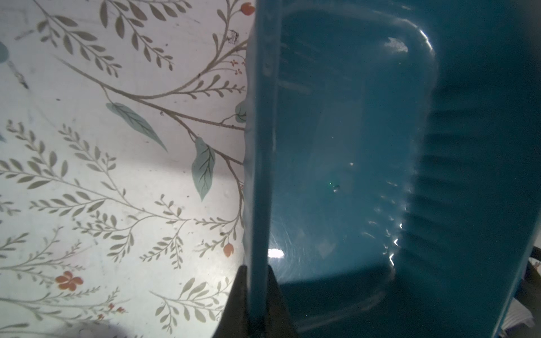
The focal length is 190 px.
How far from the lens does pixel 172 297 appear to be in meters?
0.146

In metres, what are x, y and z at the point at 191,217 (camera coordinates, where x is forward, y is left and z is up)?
(0.139, 0.049, -0.035)

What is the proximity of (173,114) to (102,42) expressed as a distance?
0.052m

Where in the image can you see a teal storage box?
[261, 146]

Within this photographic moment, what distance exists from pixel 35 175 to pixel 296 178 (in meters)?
0.167

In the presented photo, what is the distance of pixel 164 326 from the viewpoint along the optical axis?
14.7 centimetres

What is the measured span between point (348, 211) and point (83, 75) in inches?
8.03

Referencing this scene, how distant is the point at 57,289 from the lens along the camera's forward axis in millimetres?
126

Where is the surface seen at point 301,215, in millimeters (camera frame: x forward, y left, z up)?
(150, -35, -36)

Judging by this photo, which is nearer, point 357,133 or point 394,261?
point 357,133

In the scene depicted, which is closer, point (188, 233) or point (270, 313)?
point (270, 313)

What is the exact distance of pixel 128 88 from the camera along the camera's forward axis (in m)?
0.117

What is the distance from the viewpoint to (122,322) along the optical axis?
139 mm

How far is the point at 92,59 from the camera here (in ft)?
0.365

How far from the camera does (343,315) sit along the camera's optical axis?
0.173 m

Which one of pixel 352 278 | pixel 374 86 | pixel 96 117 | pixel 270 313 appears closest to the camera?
pixel 270 313

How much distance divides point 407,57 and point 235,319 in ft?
0.618

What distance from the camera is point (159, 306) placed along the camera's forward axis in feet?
0.474
